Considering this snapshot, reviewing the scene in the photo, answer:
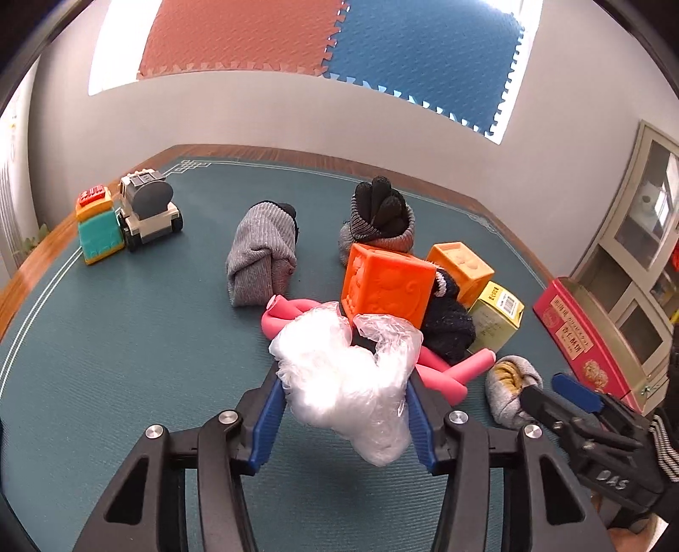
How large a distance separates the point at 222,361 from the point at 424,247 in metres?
0.297

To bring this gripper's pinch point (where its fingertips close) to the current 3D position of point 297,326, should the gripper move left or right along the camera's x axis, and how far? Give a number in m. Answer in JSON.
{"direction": "left", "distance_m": 0.020}

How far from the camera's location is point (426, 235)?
0.385 meters

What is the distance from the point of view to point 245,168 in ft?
1.415

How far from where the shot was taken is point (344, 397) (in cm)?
9.3

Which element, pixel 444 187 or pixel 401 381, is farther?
pixel 444 187

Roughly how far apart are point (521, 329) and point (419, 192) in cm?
43.3

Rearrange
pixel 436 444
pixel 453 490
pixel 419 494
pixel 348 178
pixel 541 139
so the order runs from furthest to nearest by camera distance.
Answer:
pixel 541 139
pixel 348 178
pixel 419 494
pixel 436 444
pixel 453 490

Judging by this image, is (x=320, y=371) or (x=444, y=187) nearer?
(x=320, y=371)

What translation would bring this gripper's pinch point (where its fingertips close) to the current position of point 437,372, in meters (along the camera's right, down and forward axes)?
(0.063, 0.014, 0.032)

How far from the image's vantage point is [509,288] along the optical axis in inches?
13.47

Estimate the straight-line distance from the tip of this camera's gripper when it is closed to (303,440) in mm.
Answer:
52

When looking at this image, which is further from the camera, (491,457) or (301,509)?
(301,509)

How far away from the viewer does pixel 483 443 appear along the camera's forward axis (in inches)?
2.37

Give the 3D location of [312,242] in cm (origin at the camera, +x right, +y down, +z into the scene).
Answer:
(-3.4, -6.3, 28.6)

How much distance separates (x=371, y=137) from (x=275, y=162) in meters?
0.310

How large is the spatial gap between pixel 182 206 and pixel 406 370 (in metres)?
0.341

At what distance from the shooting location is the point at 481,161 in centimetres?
68.6

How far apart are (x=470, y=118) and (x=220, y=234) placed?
2.606ft

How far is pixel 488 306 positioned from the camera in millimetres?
191

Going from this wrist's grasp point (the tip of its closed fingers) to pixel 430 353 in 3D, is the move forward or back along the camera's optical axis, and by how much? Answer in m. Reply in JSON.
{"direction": "forward", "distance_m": 0.050}

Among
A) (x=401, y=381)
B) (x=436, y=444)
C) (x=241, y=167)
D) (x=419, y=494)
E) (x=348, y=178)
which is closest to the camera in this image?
(x=436, y=444)

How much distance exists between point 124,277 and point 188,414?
0.152 meters

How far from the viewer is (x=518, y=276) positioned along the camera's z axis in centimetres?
38.7

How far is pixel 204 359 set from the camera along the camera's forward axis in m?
0.154

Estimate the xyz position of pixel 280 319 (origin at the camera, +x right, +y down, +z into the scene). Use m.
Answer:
(-0.040, 0.013, 0.162)

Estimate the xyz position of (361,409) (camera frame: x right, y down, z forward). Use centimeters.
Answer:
(0.7, 4.2, 9.3)
